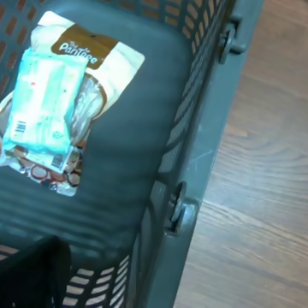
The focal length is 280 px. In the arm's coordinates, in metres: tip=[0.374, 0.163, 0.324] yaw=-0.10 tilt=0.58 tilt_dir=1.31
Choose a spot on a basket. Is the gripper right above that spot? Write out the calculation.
Basket: pixel (199, 128)
Spot straight below the gripper: (178, 227)
Error right in the image ≈ 0.011 m
Error up in the image ≈ 0.056 m
Image right, in the arm's axes = (cos(yaw), sin(yaw)) = (cos(-0.10), sin(-0.10)) = (0.995, -0.100)
Image up, in the arm's axes = (-sin(yaw), cos(yaw)) = (0.100, 0.995)
Move = error right × image right + error up × image up = 0.011 × (0.995, -0.100) + 0.056 × (0.100, 0.995) = (0.017, 0.055) m
New position = tip + move = (0.374, 0.163) + (0.017, 0.055) = (0.391, 0.218) m
Distance to move = √(0.017² + 0.055²) = 0.058 m
Lined up (within 0.02 m)? 0.058 ≥ 0.02, so no
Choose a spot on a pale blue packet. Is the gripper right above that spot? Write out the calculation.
Pale blue packet: pixel (45, 102)
Spot straight below the gripper: (178, 227)
Error right in the image ≈ -0.155 m
Error up in the image ≈ 0.126 m
Image right, in the arm's axes = (cos(yaw), sin(yaw)) = (cos(-0.10), sin(-0.10)) = (0.995, -0.100)
Image up, in the arm's axes = (-sin(yaw), cos(yaw)) = (0.100, 0.995)
Move = error right × image right + error up × image up = -0.155 × (0.995, -0.100) + 0.126 × (0.100, 0.995) = (-0.142, 0.141) m
New position = tip + move = (0.374, 0.163) + (-0.142, 0.141) = (0.232, 0.304) m
Distance to move = √((-0.142)² + 0.141²) = 0.200 m
Lined up (within 0.02 m)? 0.200 ≥ 0.02, so no
